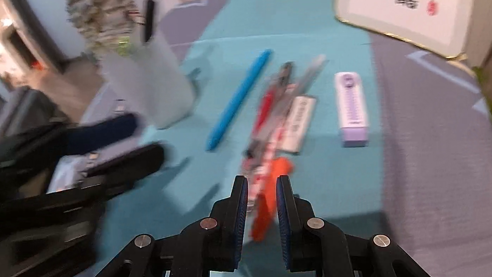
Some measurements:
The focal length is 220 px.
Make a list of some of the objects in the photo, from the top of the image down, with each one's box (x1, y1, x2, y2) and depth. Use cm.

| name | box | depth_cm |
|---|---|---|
| white pen holder | [101, 31, 195, 129] | 17.8 |
| blue pen | [206, 49, 272, 151] | 19.9 |
| gray pen | [245, 55, 326, 168] | 17.7 |
| red pen | [251, 62, 292, 137] | 21.7 |
| purple and white box | [335, 72, 368, 147] | 17.1 |
| white eraser | [279, 95, 316, 153] | 18.3 |
| orange marker | [251, 157, 293, 241] | 15.3 |

